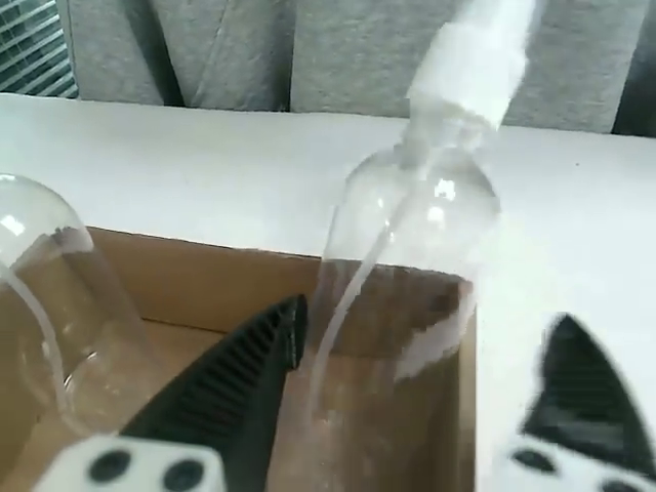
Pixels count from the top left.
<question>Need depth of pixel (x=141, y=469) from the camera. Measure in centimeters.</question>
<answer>7.0 cm</answer>
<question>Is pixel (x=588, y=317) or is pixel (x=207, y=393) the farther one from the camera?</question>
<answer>pixel (x=588, y=317)</answer>
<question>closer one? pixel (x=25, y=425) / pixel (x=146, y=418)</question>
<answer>pixel (x=146, y=418)</answer>
